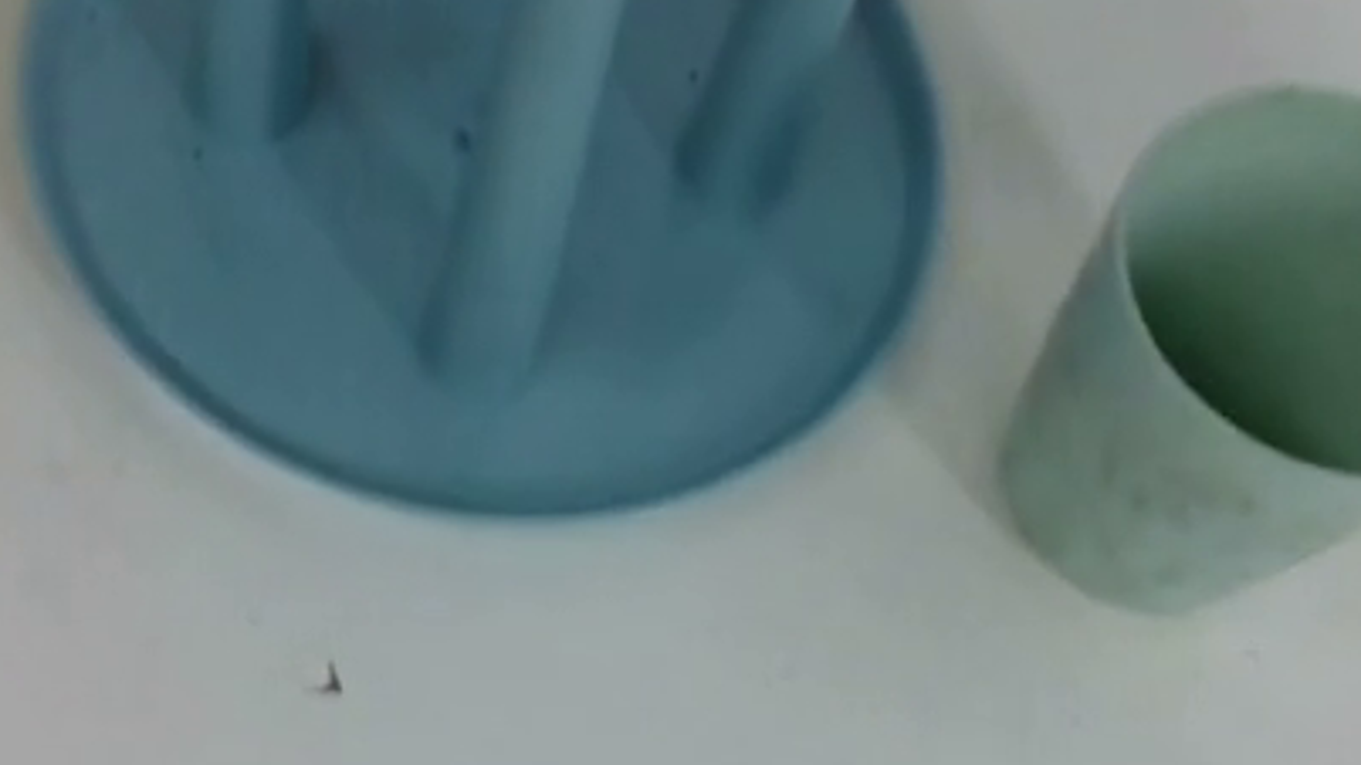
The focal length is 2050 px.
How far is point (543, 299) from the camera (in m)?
0.38
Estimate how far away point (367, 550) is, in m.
0.39
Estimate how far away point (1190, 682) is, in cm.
41.4
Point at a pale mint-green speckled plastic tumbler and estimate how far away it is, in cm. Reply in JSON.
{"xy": [1308, 313], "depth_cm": 40.2}
